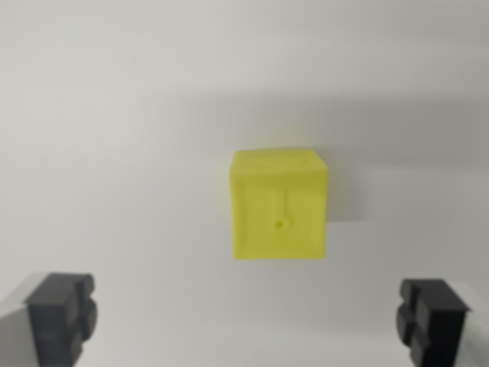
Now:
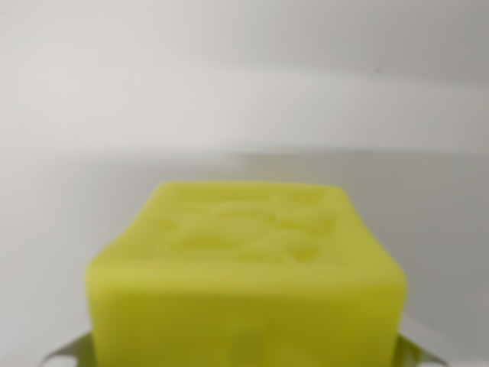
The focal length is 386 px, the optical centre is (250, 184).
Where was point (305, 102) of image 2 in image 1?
[303, 115]
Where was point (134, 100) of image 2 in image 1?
[210, 119]
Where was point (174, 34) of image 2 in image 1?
[232, 83]
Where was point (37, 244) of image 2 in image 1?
[154, 204]
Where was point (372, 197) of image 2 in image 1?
[343, 166]
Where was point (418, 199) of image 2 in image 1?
[369, 166]
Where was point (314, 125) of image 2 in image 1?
[309, 128]
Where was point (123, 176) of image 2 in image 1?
[204, 161]
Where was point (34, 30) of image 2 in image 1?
[156, 85]
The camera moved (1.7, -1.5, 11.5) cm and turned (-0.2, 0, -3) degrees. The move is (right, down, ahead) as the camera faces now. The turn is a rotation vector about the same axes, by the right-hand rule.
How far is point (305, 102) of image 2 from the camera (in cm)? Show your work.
Match in image 1: (303, 115)
Lens distortion: small
With the camera's turn undone = (303, 115) rotated by (0.2, 0, 3) degrees = (307, 116)
Disparity in y = 116 − 102 = 14 px
Pixels from centre = 116 − 184 = -68 px
Depth = (focal length × move down − pixels from centre × move ahead) ÷ disparity = (386 × (-1.5) − (-68) × 11.5) ÷ 14 = (-579 − (-782)) ÷ 14 = 203 ÷ 14 = 14.5 cm
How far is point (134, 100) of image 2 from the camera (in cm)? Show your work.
Match in image 1: (210, 119)
Lens distortion: small
With the camera's turn undone = (210, 119) rotated by (0.2, 0, 3) degrees = (213, 116)
Disparity in x = 213 − 134 = 79 px
Pixels from centre = 213 − 250 = -37 px
Depth = (focal length × move right − pixels from centre × move ahead) ÷ disparity = (386 × 1.7 − (-37) × 11.5) ÷ 79 = (656.2 − (-425.5)) ÷ 79 = 1081.7 ÷ 79 = 13.7 cm
